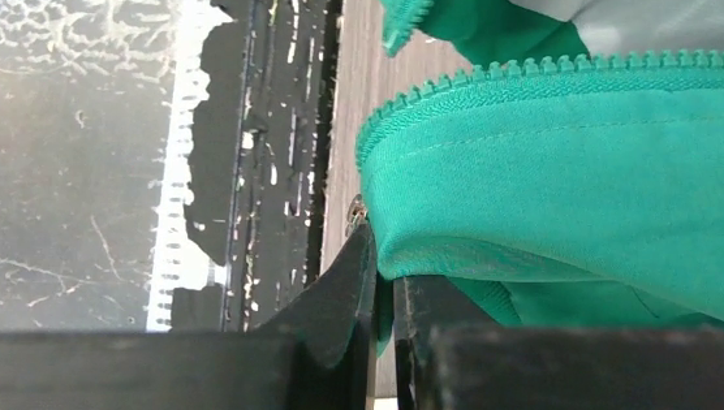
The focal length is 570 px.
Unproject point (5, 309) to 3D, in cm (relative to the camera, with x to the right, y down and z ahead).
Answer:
(-29.0, 8.4, 48.1)

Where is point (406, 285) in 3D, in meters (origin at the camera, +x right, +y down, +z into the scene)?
(0.008, 0.014, 0.102)

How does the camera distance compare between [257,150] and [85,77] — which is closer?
[257,150]

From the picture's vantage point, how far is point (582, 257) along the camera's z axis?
0.098 meters

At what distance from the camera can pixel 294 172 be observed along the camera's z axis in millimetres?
381

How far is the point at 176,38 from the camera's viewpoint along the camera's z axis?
434 mm

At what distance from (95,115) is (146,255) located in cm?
12.8

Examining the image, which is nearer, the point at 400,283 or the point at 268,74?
the point at 400,283

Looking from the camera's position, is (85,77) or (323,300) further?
(85,77)

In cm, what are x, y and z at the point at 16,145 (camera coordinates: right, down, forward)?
(-29.7, -5.2, 49.9)

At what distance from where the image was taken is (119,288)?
43.2 cm

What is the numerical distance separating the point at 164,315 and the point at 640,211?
375 millimetres

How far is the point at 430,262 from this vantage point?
10.8 cm

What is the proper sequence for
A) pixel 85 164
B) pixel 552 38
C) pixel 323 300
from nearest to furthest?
pixel 323 300, pixel 552 38, pixel 85 164

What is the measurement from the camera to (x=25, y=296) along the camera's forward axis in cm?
47.3

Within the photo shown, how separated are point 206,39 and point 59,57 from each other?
0.513 ft

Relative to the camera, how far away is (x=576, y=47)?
0.212 m

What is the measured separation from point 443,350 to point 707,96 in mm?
86

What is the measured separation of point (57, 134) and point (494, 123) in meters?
0.470

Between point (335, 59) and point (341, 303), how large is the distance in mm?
308

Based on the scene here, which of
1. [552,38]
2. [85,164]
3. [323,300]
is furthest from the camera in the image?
[85,164]

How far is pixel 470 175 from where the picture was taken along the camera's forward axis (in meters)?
0.100

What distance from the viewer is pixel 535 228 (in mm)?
98
